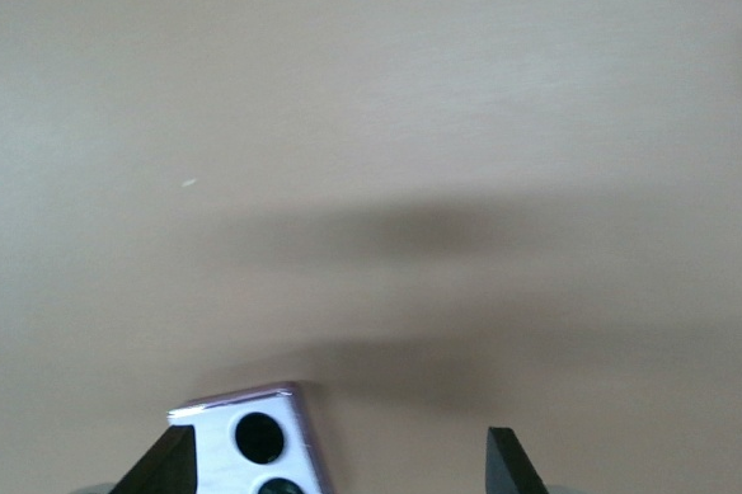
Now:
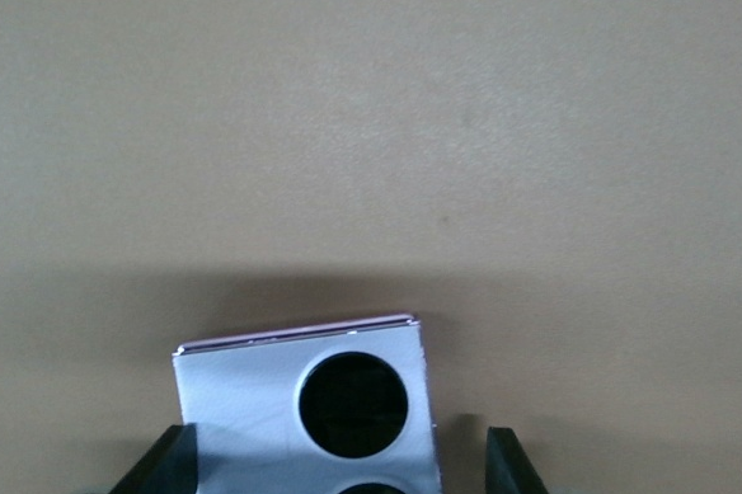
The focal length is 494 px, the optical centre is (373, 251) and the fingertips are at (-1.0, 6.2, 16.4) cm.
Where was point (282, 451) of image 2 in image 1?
[229, 462]
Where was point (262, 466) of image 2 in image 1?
[220, 470]
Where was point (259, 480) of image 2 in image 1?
[221, 477]
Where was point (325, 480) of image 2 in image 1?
[252, 475]
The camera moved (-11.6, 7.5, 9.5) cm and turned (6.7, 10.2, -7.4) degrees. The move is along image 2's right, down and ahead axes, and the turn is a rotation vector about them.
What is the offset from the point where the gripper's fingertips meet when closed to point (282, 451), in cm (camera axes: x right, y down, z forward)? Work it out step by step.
Same point in image 1: (229, 462)
Lens distortion: small
With the camera's turn undone = (229, 462) rotated by (-6.7, -10.2, 7.4) degrees = (80, 525)
Shift in x = 80 − 282 = -202 px
Pixels from centre = 80 − 373 = -293 px
Depth = (focal length × move right − pixels from centre × move ahead) ÷ shift = (494 × (-11.6) − (-293) × 9.5) ÷ (-202) = (-5730.4 − (-2783.5)) ÷ (-202) = -2946.9 ÷ (-202) = 14.6 cm
Right of the camera = (x − centre x) × depth ÷ focal length = (282 − 373) × 14.6 ÷ 494 = -2.7 cm
Down from the camera = (y − centre y) × depth ÷ focal length = (451 − 251) × 14.6 ÷ 494 = 5.9 cm
From the fingertips = (right, down, depth) − fingertips = (-2.7, 5.9, 14.6) − (-1.0, 6.2, 16.4) = (-1.7, -0.3, -1.8) cm
Would the fingertips close on that exact spot? yes
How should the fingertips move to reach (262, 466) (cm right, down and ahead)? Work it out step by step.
Same point in image 1: (220, 470)
Lens distortion: small
With the camera's turn undone = (220, 470) rotated by (-6.7, -10.2, 7.4) degrees = (67, 534)
Shift in x = 67 − 262 = -195 px
Pixels from centre = 67 − 373 = -306 px
Depth = (focal length × move right − pixels from centre × move ahead) ÷ shift = (494 × (-11.6) − (-306) × 9.5) ÷ (-195) = (-5730.4 − (-2907)) ÷ (-195) = -2823.4 ÷ (-195) = 14.5 cm
Right of the camera = (x − centre x) × depth ÷ focal length = (262 − 373) × 14.5 ÷ 494 = -3.3 cm
Down from the camera = (y − centre y) × depth ÷ focal length = (466 − 251) × 14.5 ÷ 494 = 6.3 cm
From the fingertips = (right, down, depth) − fingertips = (-3.3, 6.3, 14.5) − (-1.0, 6.2, 16.4) = (-2.3, 0.1, -1.9) cm
Would the fingertips close on that exact spot? maybe
